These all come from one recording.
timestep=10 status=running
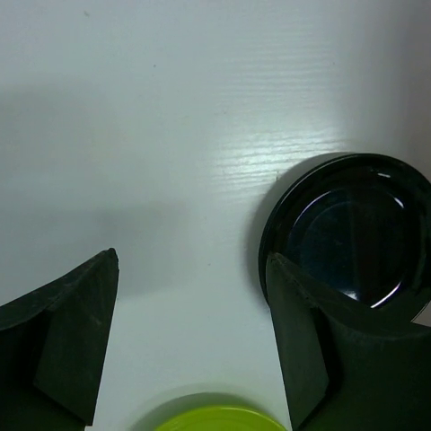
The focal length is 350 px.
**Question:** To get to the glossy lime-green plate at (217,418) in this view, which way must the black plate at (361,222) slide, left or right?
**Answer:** left

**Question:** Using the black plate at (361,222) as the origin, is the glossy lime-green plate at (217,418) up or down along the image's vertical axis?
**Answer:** down

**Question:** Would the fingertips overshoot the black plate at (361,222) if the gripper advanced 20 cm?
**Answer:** yep

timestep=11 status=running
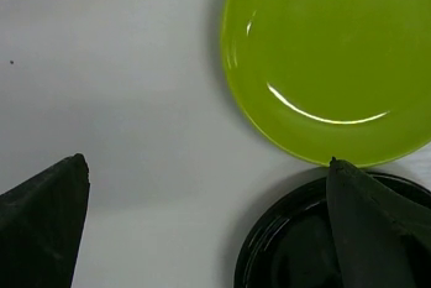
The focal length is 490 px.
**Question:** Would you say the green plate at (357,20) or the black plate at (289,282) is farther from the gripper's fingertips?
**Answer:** the black plate

